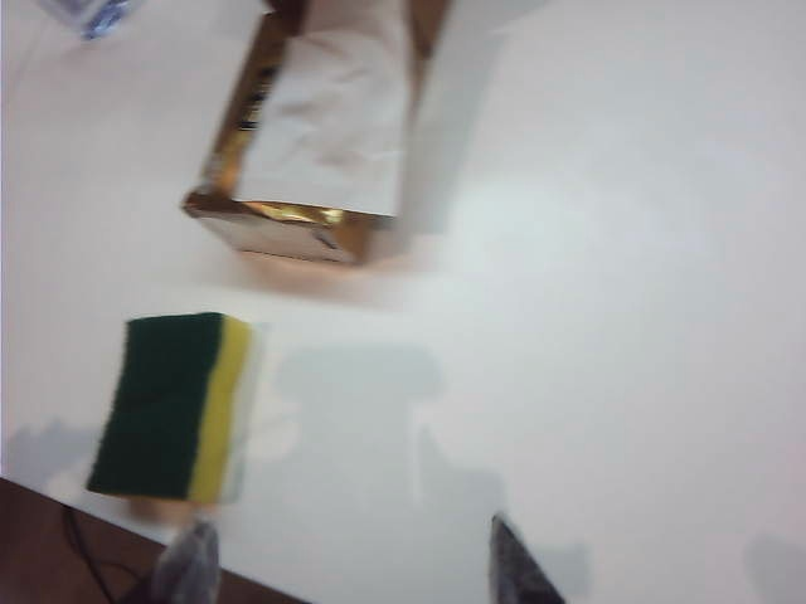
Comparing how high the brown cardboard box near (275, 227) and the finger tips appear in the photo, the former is higher.
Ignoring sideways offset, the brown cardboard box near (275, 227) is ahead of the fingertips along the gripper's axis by 216mm.
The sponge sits 249mm from the gripper's fingertips.
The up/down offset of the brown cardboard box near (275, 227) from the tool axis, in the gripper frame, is 44mm down.
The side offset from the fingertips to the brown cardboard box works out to 67mm to the left.
